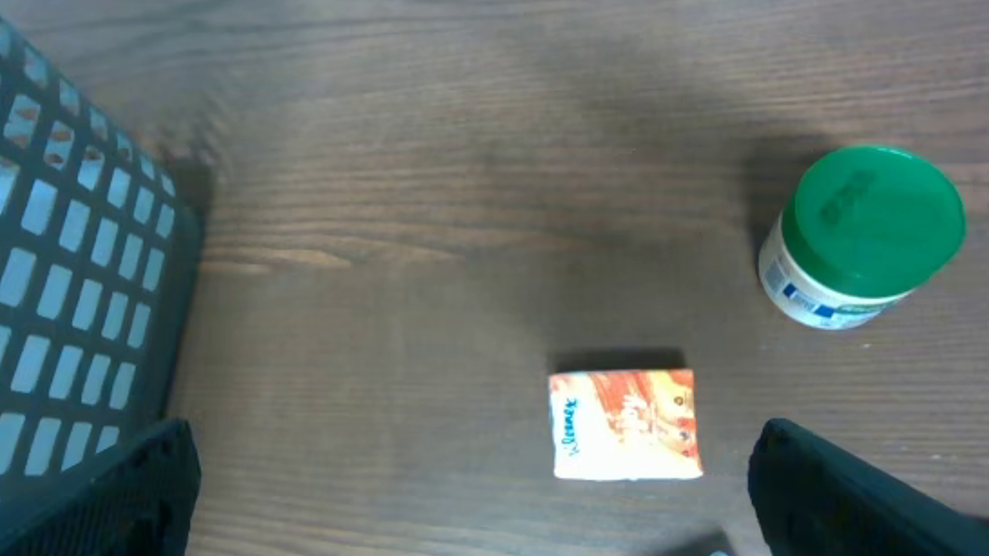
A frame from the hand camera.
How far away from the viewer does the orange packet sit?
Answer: 11.6 inches
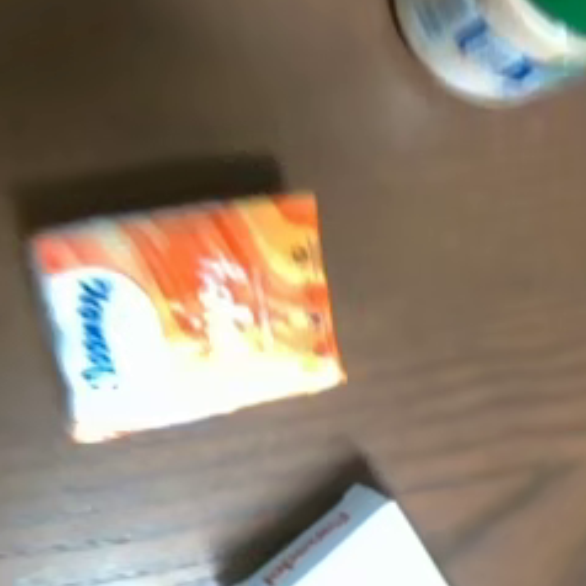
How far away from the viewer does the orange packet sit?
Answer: 7.7 inches
